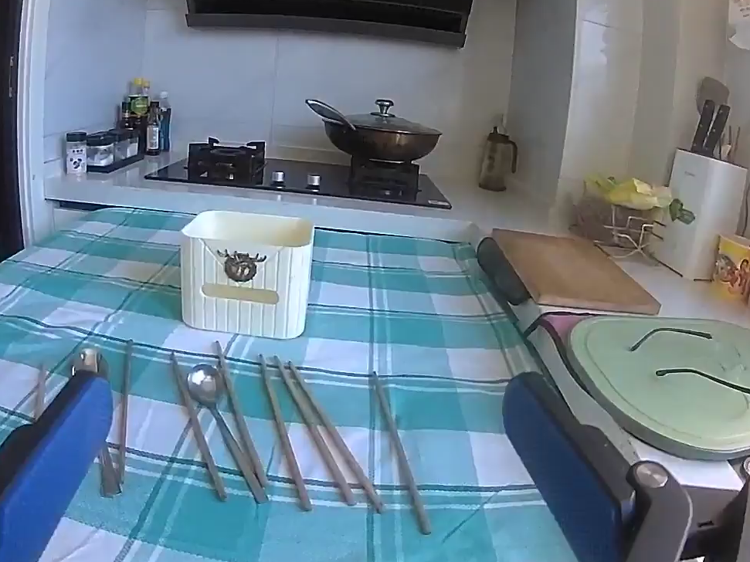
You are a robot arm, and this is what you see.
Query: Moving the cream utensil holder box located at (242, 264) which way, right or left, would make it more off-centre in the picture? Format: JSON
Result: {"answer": "left"}
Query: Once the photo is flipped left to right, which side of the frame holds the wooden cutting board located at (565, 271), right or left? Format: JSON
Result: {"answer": "left"}
